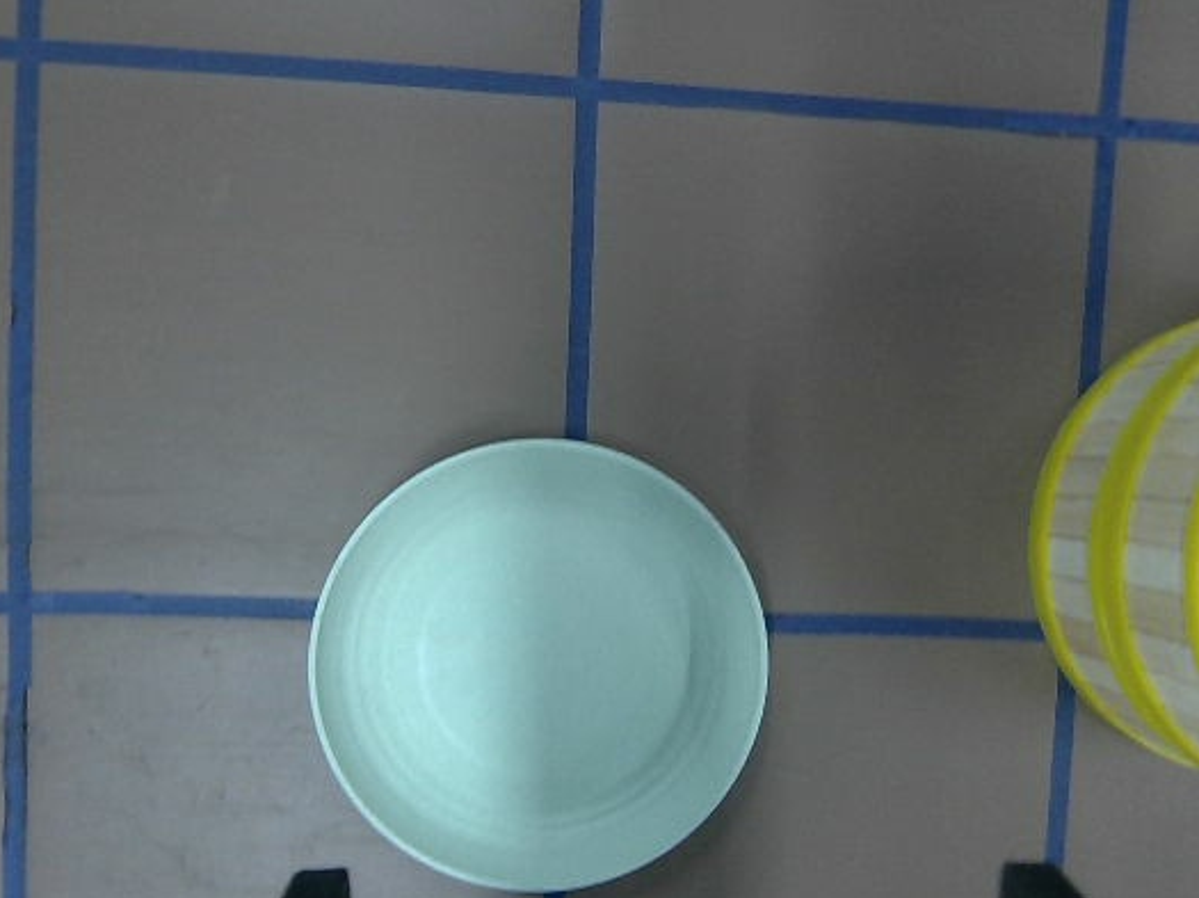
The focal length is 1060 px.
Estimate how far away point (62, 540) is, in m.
0.47
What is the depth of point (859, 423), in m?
0.49
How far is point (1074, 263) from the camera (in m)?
0.50
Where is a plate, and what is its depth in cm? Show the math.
Pixel: (542, 638)
Edge pixels: (309, 664), (766, 664)
Size in the image = 766 - 309 = 457 px
Real size ≈ 20.1 cm
Depth = focal length · real size / size in the image = 1060 · 20.1 / 457 = 46.6 cm
